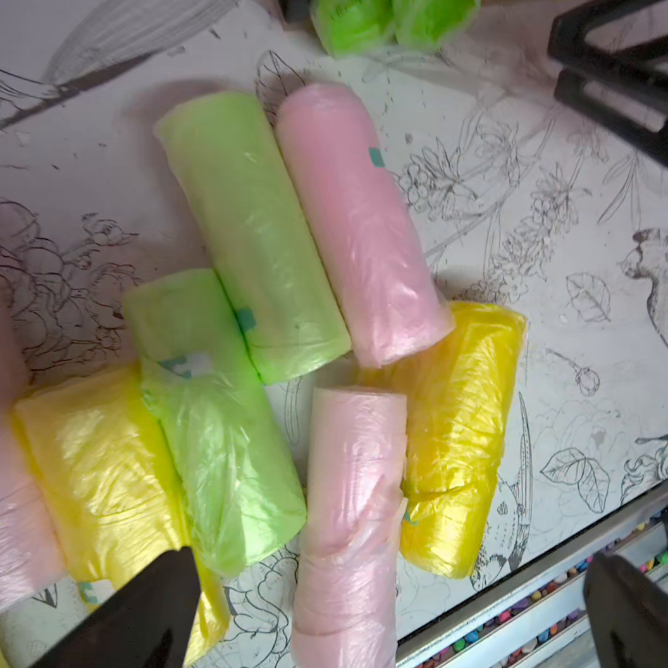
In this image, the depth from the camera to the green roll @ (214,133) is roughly 0.20 metres.
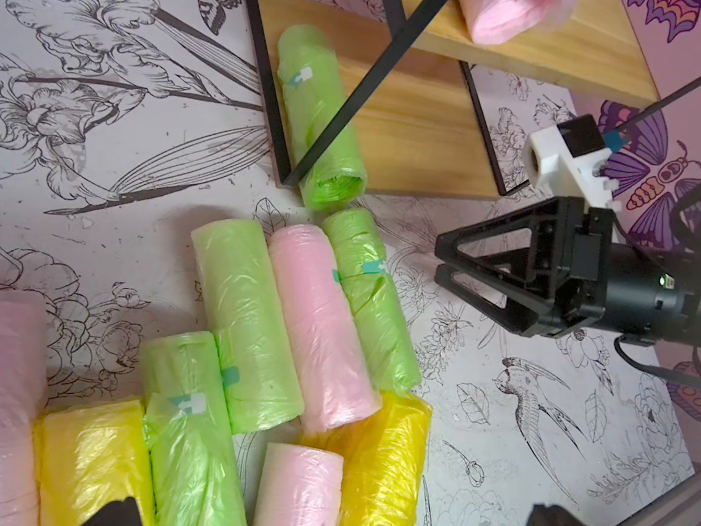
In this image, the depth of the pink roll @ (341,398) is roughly 0.29 metres.
